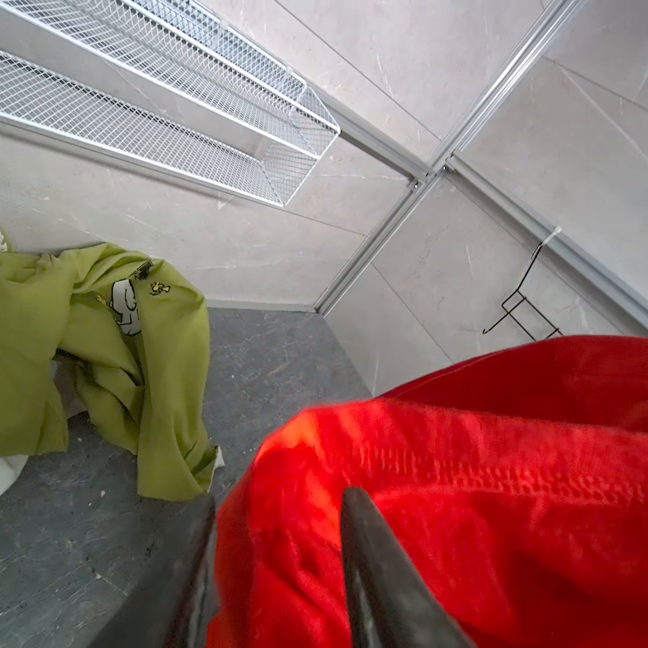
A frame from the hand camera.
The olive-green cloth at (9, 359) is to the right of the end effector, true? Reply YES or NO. NO
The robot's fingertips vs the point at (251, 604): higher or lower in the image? higher
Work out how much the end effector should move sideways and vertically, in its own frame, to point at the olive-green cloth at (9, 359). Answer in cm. 25.4cm to the left and 10.7cm down
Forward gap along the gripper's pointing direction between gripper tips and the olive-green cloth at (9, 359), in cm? 22.7cm
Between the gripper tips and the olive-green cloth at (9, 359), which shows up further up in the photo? the olive-green cloth at (9, 359)
